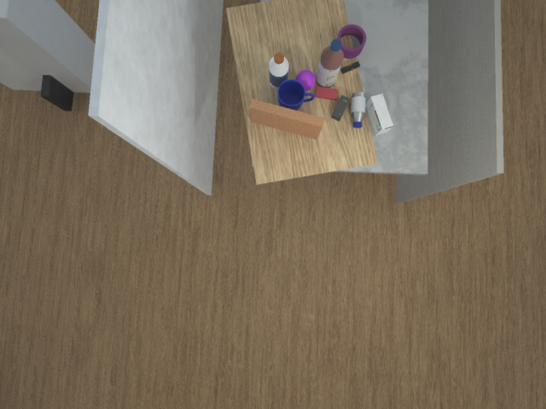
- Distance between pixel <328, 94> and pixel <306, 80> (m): 0.096 metres
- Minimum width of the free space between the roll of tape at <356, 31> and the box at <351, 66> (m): 0.020 metres
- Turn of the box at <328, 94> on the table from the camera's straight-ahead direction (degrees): 78°
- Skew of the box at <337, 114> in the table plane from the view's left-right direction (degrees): 64°
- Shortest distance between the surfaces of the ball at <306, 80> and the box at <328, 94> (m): 0.013 metres
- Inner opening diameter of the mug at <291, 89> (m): 0.082 metres
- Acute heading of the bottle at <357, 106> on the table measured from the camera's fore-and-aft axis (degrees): 7°
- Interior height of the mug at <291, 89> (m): 0.083 metres
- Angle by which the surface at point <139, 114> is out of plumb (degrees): 0°
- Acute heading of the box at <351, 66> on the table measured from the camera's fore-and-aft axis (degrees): 69°
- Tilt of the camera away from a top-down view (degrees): 6°
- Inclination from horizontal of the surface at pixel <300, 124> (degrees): 89°
